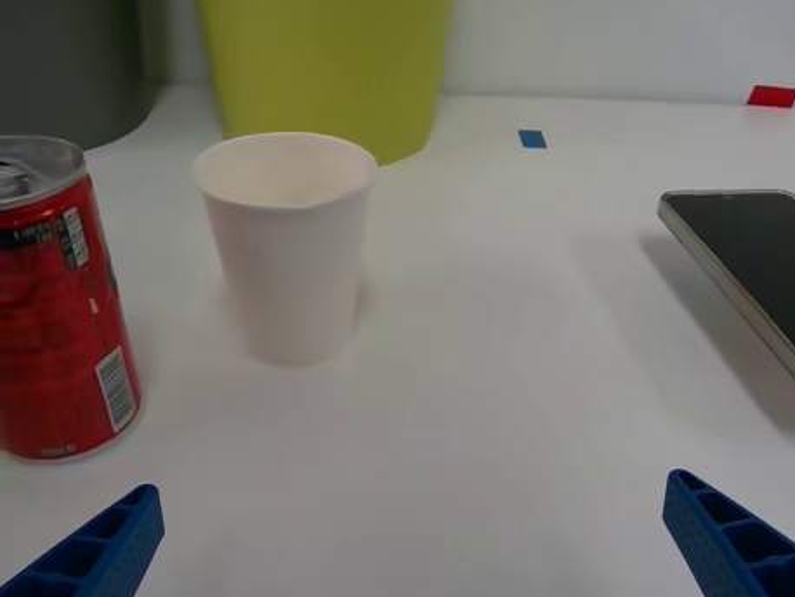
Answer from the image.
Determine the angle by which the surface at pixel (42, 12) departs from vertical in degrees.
6 degrees
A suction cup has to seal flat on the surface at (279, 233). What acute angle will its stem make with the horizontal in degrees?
11 degrees
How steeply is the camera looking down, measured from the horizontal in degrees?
35 degrees
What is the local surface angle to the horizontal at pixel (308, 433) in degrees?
0 degrees
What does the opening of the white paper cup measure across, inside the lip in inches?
2.5 in
